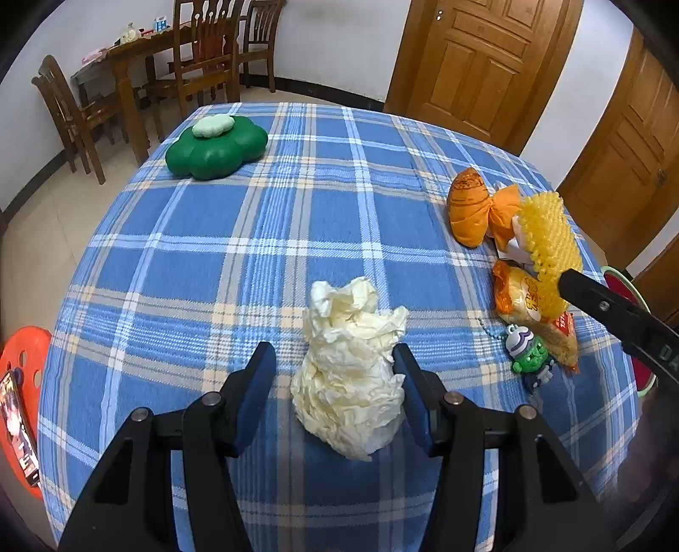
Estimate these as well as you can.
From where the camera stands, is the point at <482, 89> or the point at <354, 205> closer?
point at <354, 205>
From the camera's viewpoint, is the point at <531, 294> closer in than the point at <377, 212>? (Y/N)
Y.
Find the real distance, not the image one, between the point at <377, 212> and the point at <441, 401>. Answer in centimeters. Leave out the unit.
14.5
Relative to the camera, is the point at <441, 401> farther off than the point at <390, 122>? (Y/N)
N.
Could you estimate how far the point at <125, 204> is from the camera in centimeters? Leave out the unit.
16.4
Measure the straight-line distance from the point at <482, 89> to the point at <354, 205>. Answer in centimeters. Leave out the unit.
187.0
